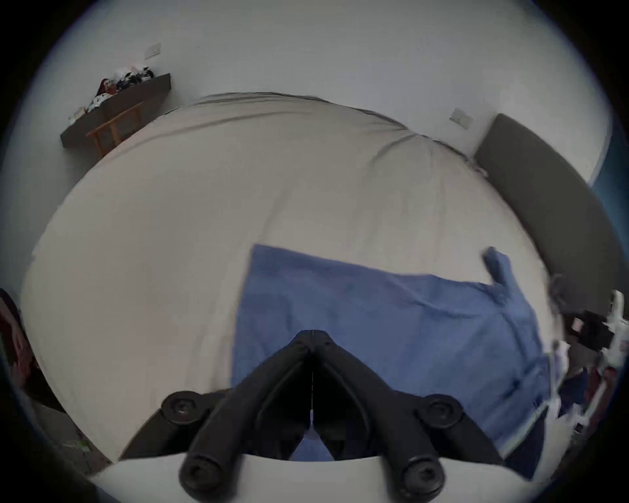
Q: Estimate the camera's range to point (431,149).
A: 73.1 cm.
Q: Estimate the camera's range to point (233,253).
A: 21.9 cm.
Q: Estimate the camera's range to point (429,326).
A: 20.0 cm.
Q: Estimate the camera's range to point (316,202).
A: 29.9 cm.
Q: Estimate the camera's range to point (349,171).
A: 38.0 cm.
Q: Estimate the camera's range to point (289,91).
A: 83.8 cm.
